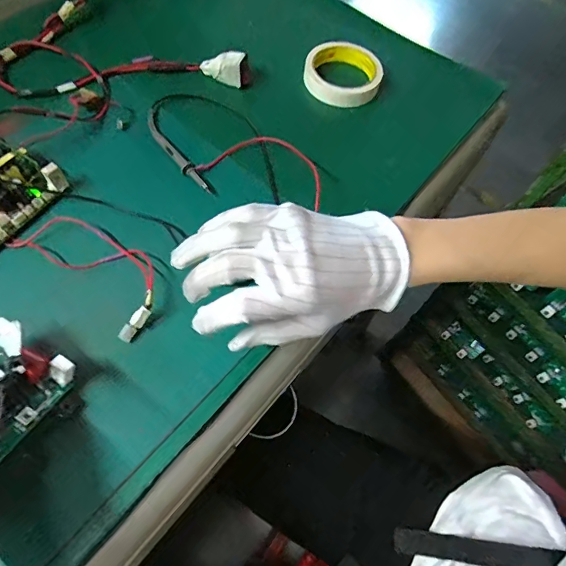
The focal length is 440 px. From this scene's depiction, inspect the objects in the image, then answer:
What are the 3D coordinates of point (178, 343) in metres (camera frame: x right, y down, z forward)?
(-0.088, 0.052, 0.370)

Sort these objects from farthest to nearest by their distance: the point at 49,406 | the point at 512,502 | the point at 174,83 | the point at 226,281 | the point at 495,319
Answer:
the point at 495,319 → the point at 174,83 → the point at 512,502 → the point at 49,406 → the point at 226,281

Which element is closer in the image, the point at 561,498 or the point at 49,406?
the point at 49,406

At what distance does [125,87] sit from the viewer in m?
0.517

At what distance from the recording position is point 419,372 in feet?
3.374

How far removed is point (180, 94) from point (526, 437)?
0.844 meters

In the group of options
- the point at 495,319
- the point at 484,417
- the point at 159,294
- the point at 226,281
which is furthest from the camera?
the point at 484,417

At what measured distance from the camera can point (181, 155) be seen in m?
0.466

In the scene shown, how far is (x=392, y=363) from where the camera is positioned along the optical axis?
107.3 cm

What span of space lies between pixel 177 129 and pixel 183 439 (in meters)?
0.340

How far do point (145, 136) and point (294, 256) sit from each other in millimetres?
292

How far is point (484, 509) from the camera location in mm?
478

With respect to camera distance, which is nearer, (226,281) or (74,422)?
(226,281)

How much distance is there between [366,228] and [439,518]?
1.181ft

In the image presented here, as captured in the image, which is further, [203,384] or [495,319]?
[495,319]

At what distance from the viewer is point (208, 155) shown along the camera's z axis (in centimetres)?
48.6

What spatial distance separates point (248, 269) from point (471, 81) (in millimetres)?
494

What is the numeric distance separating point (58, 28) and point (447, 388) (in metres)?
0.971

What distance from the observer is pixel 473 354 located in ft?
2.756

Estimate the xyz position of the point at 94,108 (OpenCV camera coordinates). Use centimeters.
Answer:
(-21.2, -19.7, 48.9)

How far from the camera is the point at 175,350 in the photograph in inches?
14.51

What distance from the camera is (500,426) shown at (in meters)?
0.864

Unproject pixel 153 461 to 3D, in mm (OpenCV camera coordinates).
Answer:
(-99, 136, 332)
